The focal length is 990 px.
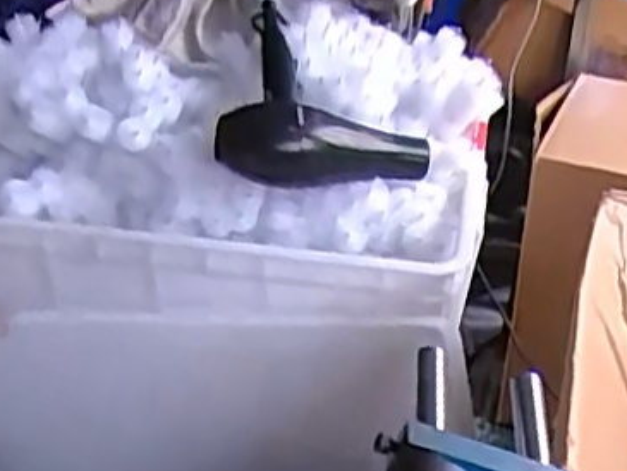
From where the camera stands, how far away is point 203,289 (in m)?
0.975

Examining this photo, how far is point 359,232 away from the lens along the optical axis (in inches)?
40.46

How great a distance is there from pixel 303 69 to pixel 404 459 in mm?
765

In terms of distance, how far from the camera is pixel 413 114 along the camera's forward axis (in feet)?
3.724

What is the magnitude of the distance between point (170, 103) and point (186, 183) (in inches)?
4.23

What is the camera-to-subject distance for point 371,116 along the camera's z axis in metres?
1.109

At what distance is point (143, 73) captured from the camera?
3.684ft

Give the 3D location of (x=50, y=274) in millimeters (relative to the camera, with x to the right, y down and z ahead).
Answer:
(-266, 39, 1005)

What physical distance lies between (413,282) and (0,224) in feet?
1.351

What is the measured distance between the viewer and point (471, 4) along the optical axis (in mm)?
1442

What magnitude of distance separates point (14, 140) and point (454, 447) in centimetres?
78.5

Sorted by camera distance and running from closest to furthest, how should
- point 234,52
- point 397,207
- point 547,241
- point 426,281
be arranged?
point 426,281
point 397,207
point 234,52
point 547,241

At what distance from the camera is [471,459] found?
0.433 metres

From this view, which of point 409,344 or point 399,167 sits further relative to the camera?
point 399,167

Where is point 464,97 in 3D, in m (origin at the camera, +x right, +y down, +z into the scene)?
(0.170, -0.155, 1.120)

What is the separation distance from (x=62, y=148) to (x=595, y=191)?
65.7 centimetres

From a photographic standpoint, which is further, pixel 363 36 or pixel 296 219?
pixel 363 36

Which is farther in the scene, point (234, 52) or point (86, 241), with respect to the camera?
point (234, 52)

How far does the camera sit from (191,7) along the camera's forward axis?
4.643 ft

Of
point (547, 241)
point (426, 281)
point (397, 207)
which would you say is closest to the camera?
point (426, 281)

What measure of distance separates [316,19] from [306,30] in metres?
0.033

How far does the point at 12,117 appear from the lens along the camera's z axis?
1080 millimetres

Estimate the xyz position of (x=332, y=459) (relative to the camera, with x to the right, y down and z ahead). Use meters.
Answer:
(0.018, 0.219, 0.962)
